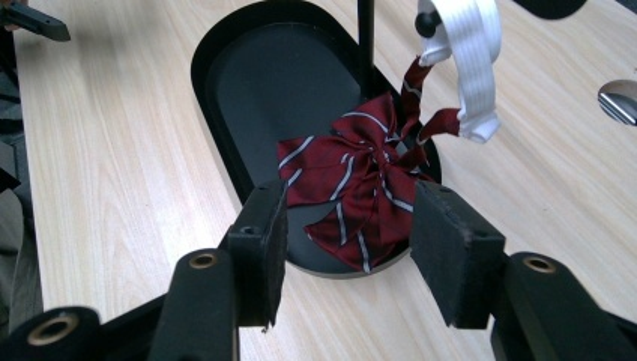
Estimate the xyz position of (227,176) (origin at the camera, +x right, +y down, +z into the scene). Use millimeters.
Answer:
(-82, -3, 297)

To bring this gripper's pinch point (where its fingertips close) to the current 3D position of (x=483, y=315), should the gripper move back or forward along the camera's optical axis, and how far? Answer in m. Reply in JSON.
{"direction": "back", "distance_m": 0.040}

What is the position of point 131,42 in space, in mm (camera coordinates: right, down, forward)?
(-225, -166, 391)

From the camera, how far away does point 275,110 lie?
317mm

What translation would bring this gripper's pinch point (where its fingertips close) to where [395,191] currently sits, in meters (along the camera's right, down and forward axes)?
(0.046, 0.002, 0.119)

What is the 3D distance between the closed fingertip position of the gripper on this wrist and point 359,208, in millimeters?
146

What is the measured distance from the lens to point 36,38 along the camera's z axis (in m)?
0.416

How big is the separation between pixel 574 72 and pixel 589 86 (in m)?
0.018

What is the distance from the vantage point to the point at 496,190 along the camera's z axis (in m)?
0.263

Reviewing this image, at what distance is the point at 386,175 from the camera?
9.48 inches

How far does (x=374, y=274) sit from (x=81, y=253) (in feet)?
0.823

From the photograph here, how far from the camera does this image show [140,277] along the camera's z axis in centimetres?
26.7

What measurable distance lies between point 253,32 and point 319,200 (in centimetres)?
21.7

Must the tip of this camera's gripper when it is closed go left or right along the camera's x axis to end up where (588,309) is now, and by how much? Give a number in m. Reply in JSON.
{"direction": "right", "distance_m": 0.037}

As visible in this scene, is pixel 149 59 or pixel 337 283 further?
pixel 149 59

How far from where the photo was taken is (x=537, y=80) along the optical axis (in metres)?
0.302

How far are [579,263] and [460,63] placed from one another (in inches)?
8.36

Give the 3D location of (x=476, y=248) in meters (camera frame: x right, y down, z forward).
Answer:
(0.033, 0.014, 0.068)

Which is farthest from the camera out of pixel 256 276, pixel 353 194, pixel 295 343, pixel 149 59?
pixel 149 59

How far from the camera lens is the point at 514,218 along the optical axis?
9.90 inches

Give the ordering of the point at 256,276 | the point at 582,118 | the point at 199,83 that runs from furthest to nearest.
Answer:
the point at 199,83 > the point at 582,118 > the point at 256,276

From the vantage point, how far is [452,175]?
0.272 m

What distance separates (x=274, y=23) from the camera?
1.190 ft

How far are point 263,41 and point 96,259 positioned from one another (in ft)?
0.881

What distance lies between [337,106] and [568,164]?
0.657 feet

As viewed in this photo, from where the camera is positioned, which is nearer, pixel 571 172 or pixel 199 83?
pixel 571 172

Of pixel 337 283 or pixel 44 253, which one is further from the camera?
pixel 44 253
